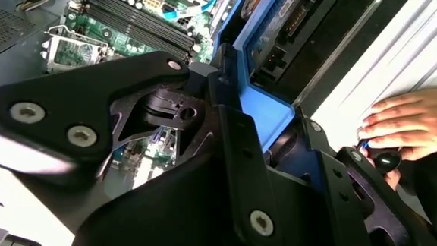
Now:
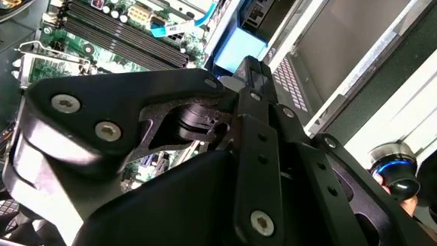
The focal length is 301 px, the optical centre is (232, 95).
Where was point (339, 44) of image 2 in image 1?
hidden
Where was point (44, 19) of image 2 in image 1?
[70, 5]
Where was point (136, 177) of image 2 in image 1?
[146, 153]
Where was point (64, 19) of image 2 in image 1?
[87, 6]
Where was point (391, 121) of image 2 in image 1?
[375, 101]
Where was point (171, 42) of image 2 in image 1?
[179, 27]
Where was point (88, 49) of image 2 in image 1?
[106, 33]
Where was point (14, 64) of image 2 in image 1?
[43, 45]
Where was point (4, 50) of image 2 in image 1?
[34, 33]
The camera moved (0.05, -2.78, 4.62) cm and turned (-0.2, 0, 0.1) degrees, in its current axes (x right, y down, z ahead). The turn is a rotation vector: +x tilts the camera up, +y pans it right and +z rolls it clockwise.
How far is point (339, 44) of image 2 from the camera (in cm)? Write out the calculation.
Match in image 1: hidden, so can't triangulate
Estimated depth ≈ 24.8 cm
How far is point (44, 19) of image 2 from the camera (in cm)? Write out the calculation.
Match in image 1: (70, 5)
Lens distortion: small
Without the rotation = (70, 5) rotated by (0.2, 0, -0.1) degrees = (70, 4)
Disparity in x = 70 - 44 = 26 px
Pixels from centre = 70 - 232 = -162 px
Depth = (focal length × move right - pixels from centre × move ahead) / disparity = (301 × 0.05 - (-162) × 4.62) / 26 = (15.05 - (-748.44)) / 26 = 763.49 / 26 = 29.4 cm
